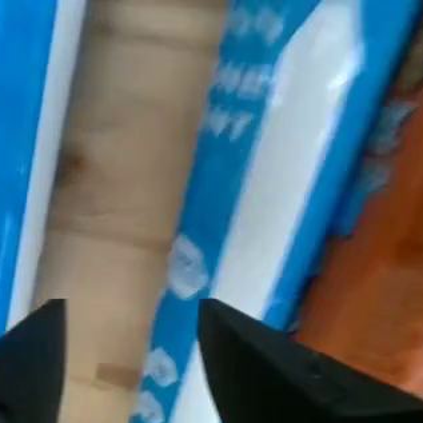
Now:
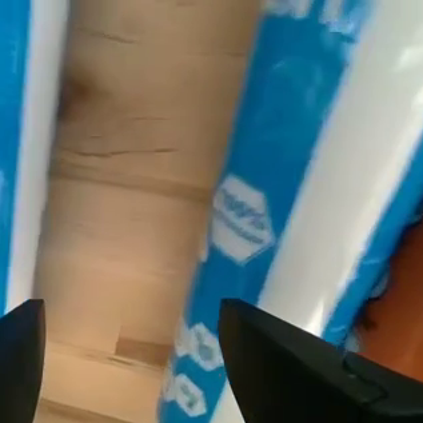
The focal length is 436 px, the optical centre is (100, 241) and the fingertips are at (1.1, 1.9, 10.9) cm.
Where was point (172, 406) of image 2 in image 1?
[137, 418]
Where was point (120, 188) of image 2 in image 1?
[101, 240]
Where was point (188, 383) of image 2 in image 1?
[150, 398]
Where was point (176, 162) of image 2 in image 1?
[145, 221]
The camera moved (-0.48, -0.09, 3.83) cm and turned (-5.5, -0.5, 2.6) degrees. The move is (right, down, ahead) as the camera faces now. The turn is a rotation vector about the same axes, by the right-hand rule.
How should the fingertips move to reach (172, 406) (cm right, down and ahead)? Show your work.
In image 1: (137, 418)
Lens distortion: small
Without the rotation = (137, 418) rotated by (5.5, 0.5, -2.6) degrees = (146, 369)
Shift in y = 369 − 406 = -37 px
Pixels from centre = 369 − 241 = 128 px
Depth = (focal length × move down − pixels from centre × move ahead) ÷ shift = (436 × (-0.09) − 128 × 3.83) ÷ (-37) = (-39.24 − 490.24) ÷ (-37) = -529.48 ÷ (-37) = 14.3 cm
Right of the camera = (x − centre x) × depth ÷ focal length = (172 − 100) × 14.3 ÷ 436 = 2.4 cm
Down from the camera = (y − centre y) × depth ÷ focal length = (406 − 241) × 14.3 ÷ 436 = 5.4 cm
Offset = (right, down, depth) − fingertips = (2.4, 5.4, 14.3) − (1.1, 1.9, 10.9) = (1.3, 3.5, 3.4) cm
Between the fingers? no
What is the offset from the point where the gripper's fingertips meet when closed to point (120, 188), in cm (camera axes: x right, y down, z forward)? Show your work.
In image 1: (101, 240)
Lens distortion: small, but the parallax is too slight for a reliable depth
Depth by eye ≈ 15.3 cm
Right of the camera = (x − centre x) × depth ÷ focal length = (120 − 100) × 15.3 ÷ 436 = 0.7 cm
Down from the camera = (y − centre y) × depth ÷ focal length = (188 − 241) × 15.3 ÷ 436 = -1.9 cm
Offset = (right, down, depth) − fingertips = (0.7, -1.9, 15.3) − (1.1, 1.9, 10.9) = (-0.4, -3.8, 4.4) cm
Between the fingers? no
